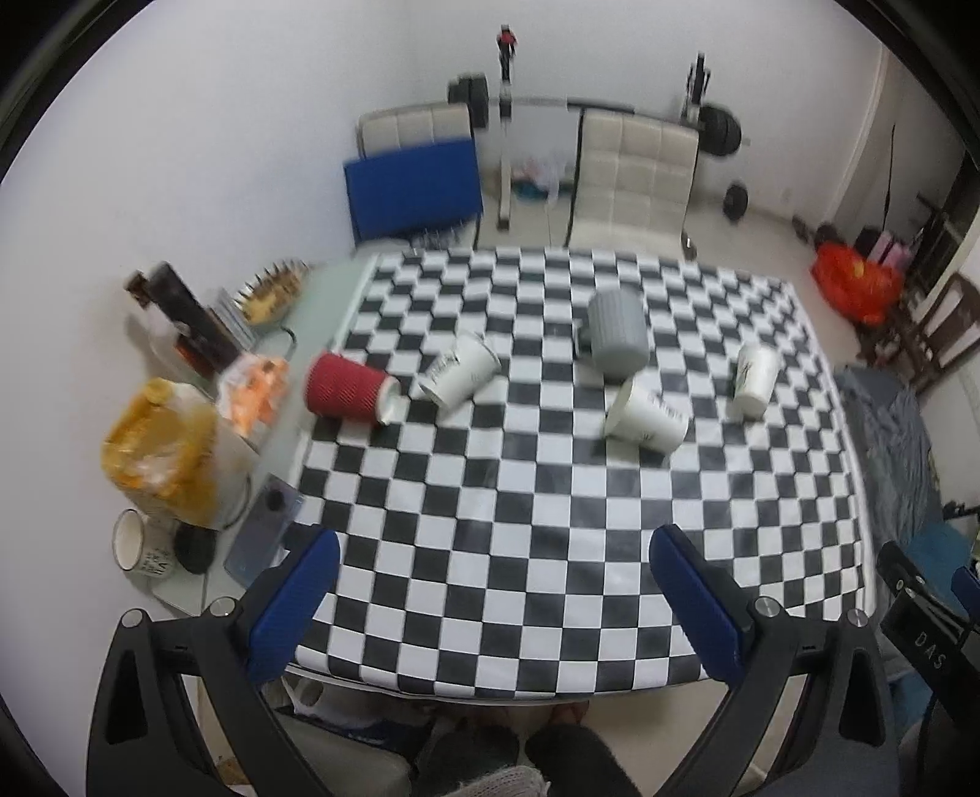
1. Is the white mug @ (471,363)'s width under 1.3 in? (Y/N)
N
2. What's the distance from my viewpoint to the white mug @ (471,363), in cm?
46.8 cm.
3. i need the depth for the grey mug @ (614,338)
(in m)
About 0.459 m from the camera.
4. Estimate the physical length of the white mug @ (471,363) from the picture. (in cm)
around 9.9 cm
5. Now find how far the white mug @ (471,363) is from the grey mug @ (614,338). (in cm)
I get 18.5 cm.
